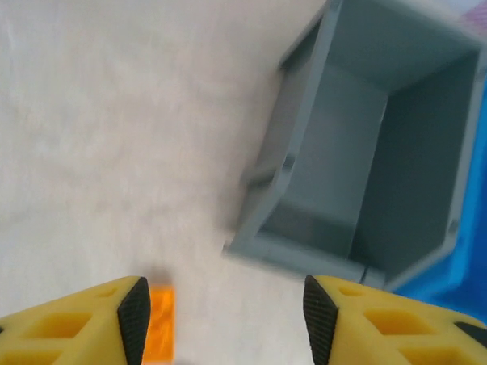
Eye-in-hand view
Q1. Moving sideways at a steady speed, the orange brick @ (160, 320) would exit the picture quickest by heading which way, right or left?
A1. left

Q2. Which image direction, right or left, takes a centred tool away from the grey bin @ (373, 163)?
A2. left

